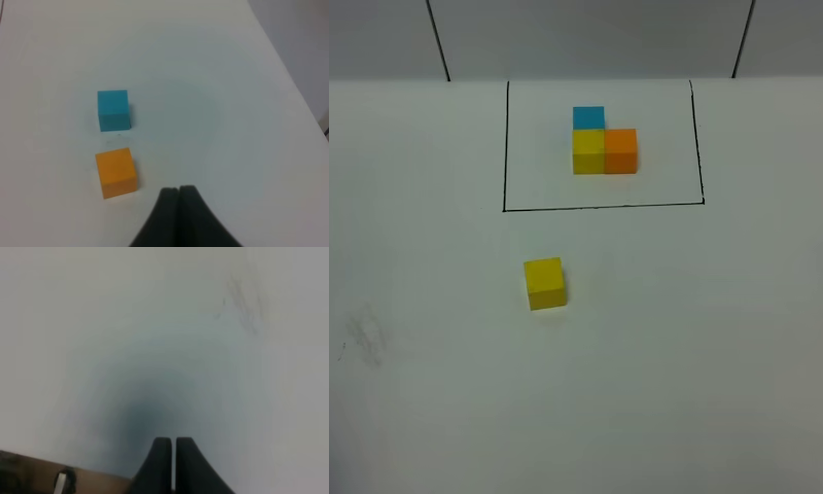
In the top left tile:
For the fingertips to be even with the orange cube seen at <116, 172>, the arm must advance 20.8cm.
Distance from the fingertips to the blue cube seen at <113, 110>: 30.4cm.
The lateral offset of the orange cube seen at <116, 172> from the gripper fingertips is 5.1cm to the left.
